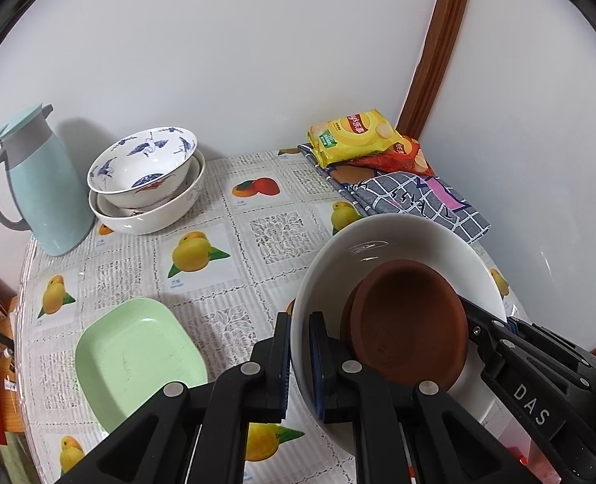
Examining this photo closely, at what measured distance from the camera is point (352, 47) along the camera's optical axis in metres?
0.412

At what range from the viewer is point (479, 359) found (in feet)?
0.340

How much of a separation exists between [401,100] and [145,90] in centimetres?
63.4

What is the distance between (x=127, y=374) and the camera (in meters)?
0.195

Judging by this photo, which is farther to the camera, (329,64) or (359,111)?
(359,111)

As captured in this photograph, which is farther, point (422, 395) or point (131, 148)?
point (131, 148)

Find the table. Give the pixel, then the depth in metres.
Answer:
(262, 234), 0.359 metres

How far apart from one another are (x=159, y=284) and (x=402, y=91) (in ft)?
2.385

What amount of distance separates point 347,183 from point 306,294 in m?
0.391

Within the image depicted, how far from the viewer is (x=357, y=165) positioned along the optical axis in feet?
1.658

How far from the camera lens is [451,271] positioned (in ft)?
0.428

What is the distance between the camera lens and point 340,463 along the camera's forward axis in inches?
7.13

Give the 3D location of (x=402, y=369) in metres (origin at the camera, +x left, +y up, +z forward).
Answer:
(-0.051, -0.061, 0.102)

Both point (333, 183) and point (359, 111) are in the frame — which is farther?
point (359, 111)

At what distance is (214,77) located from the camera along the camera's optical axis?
1.168ft

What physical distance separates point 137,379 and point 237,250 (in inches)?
8.40

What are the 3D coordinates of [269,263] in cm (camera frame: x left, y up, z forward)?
(3.8, -2.9, 33.2)

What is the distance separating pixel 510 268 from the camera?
1.510 feet
